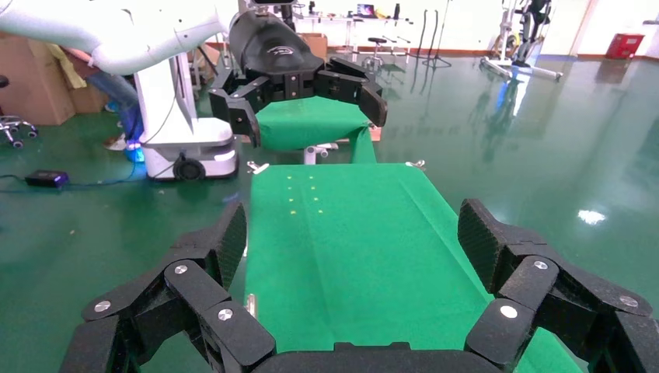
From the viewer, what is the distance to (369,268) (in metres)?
0.751

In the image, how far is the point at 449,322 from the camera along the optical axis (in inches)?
25.25

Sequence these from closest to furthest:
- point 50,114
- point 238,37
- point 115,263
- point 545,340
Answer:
1. point 238,37
2. point 545,340
3. point 115,263
4. point 50,114

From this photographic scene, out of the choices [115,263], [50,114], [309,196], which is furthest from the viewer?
[50,114]

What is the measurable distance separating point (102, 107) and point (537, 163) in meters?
3.384

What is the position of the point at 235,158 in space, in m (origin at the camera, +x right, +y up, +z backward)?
(-0.580, 0.188, -2.033)

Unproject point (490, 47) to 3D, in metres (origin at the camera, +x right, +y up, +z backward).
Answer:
(2.291, 2.055, -4.850)

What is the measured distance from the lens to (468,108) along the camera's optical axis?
3202 mm

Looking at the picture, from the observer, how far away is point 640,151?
8.300 ft

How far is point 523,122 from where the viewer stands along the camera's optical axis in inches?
116.31

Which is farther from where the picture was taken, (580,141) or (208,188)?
(580,141)

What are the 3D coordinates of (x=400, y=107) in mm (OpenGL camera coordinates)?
(653, 784, -3212)

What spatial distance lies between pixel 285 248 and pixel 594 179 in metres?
2.304

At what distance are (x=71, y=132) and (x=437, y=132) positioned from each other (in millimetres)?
2778

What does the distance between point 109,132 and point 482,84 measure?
3.710 metres

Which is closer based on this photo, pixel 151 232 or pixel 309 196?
pixel 309 196

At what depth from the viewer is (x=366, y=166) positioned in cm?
113.6

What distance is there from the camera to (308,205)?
0.946 metres

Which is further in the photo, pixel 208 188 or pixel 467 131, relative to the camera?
pixel 467 131

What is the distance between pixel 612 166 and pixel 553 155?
367 millimetres

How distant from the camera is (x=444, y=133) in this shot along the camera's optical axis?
2.736 meters

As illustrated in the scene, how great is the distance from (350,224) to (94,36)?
638mm

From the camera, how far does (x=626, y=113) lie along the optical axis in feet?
10.318
